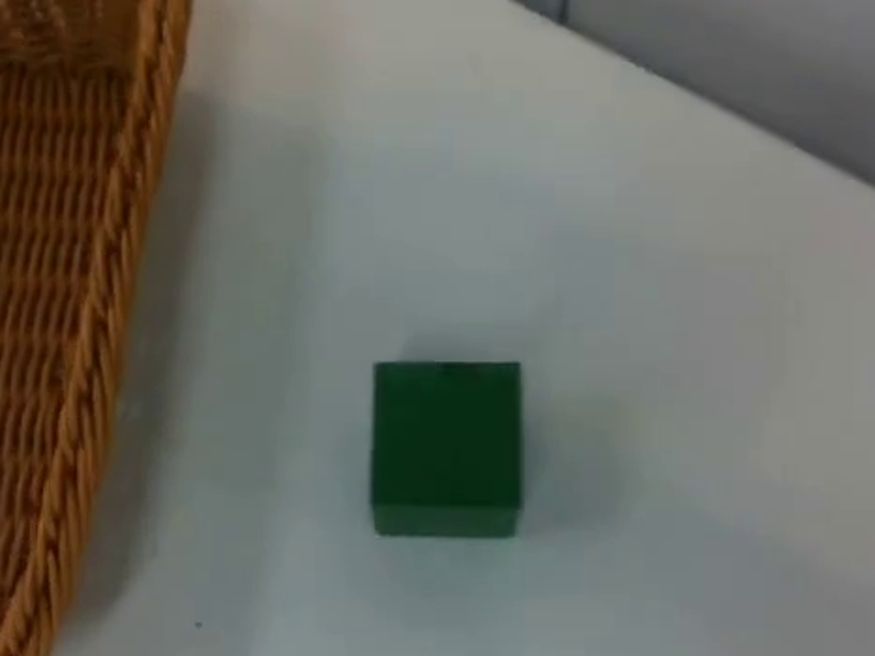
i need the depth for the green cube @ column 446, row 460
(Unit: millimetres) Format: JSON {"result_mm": 363}
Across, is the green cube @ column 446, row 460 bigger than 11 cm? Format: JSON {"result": false}
